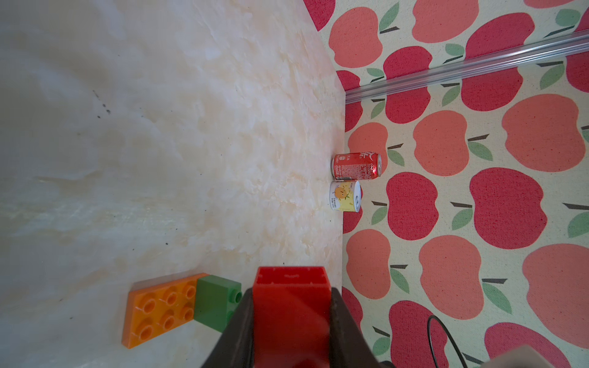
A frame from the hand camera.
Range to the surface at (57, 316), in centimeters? 11.6 centimeters
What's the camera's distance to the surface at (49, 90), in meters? 0.115 meters
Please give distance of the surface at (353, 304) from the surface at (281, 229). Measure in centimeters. 46.2 centimeters
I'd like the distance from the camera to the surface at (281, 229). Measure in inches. 12.7 inches
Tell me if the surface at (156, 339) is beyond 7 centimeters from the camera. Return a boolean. True
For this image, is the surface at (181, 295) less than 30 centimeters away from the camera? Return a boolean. True
